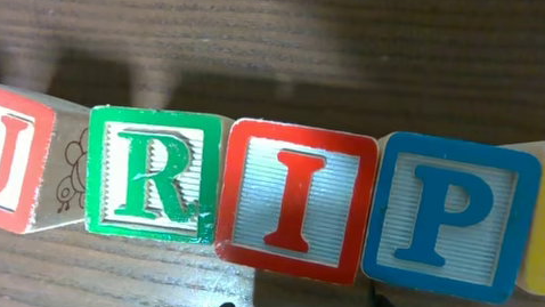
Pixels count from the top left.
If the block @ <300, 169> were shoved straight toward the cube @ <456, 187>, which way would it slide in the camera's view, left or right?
Right
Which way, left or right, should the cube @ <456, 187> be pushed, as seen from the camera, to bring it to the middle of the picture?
Left
